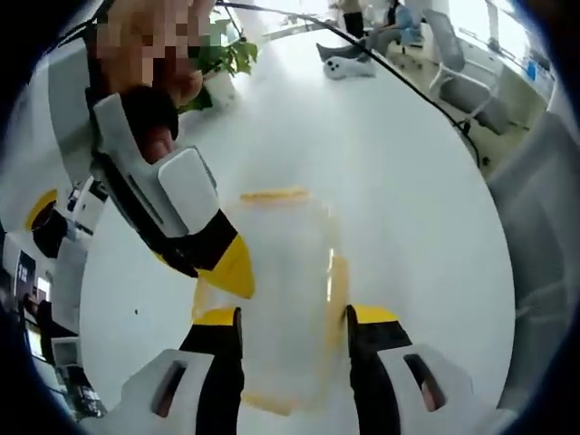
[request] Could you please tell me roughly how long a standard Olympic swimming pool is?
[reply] 50 metres
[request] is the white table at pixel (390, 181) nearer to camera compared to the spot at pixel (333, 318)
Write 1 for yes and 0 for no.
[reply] 0
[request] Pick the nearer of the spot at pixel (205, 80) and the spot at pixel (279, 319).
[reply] spot at pixel (279, 319)
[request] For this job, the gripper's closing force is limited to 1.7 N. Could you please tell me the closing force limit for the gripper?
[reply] 1.7 N
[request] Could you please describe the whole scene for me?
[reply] The view looks over a white table in what appears to be an office, with a translucent rectangular item with yellow-orange edge pieces in the middle. Yellow-tipped grippers reach in from the bottom and the upper left, where a hand is also visible. A green plant, a white controller, grey chairs and people can be seen further back.
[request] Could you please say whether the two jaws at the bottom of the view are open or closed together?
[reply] The two jaws are open, with a gap between them.
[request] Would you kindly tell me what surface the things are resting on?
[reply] They are resting on a smooth white table.
